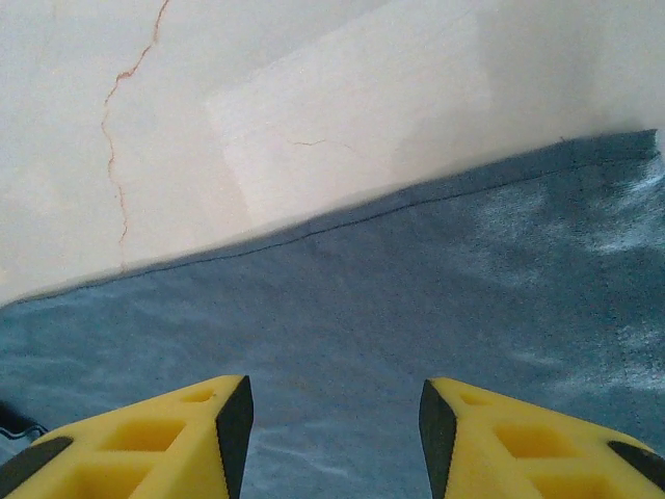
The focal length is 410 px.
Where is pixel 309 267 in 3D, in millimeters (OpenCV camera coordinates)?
(-8, 7, 158)

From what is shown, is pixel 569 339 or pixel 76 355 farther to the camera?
pixel 76 355

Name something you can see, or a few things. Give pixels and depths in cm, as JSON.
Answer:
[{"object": "dark t-shirt", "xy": [416, 312], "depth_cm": 14.8}]

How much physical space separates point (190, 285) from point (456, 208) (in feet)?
0.407

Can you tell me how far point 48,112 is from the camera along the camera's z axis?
0.588ft

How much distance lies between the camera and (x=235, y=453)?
8.2 centimetres

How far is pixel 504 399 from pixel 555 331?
6.6 centimetres

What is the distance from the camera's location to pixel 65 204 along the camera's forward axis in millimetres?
201

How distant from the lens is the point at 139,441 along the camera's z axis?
0.072 m

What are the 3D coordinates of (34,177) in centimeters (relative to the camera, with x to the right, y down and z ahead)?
(-14.8, -3.6, 20.2)

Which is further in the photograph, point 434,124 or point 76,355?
point 76,355

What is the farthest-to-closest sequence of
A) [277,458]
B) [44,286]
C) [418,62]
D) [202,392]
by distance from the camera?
1. [44,286]
2. [277,458]
3. [418,62]
4. [202,392]

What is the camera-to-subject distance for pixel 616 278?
11.6cm

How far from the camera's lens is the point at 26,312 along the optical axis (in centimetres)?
26.2

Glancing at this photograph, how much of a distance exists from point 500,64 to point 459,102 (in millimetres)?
13

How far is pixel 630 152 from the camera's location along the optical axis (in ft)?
0.338

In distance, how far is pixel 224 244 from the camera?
171mm

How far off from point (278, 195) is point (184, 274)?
6.8 centimetres
